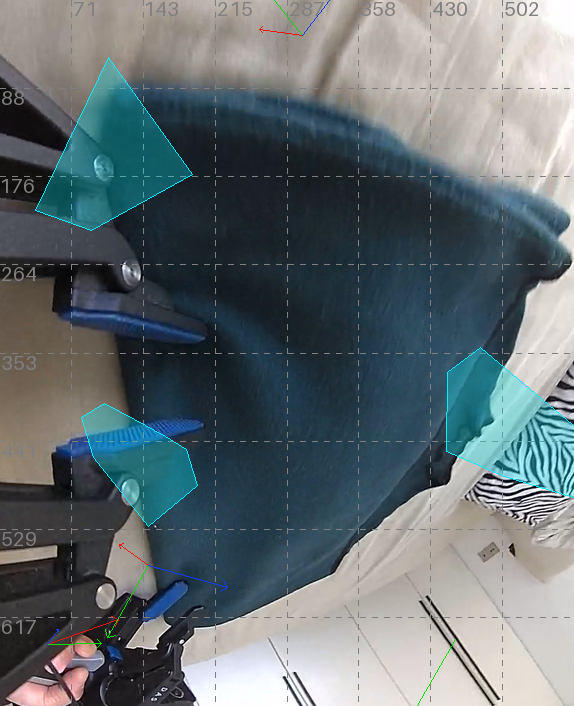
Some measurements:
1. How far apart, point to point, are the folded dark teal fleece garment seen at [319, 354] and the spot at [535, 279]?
~16.2 cm
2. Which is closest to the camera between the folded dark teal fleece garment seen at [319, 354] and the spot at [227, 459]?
That's the folded dark teal fleece garment seen at [319, 354].
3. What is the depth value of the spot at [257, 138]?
Approximately 8.5 cm.
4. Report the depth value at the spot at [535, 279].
Maybe 18.8 cm.
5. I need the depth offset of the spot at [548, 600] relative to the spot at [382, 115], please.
124.9 cm farther.
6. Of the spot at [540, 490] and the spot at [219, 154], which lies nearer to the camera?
Closer: the spot at [219, 154]
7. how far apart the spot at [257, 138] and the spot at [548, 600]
~262.1 cm
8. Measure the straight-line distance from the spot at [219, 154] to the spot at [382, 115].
I'd say 5.9 cm.
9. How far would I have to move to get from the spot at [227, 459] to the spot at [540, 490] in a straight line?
Approximately 81.9 cm.
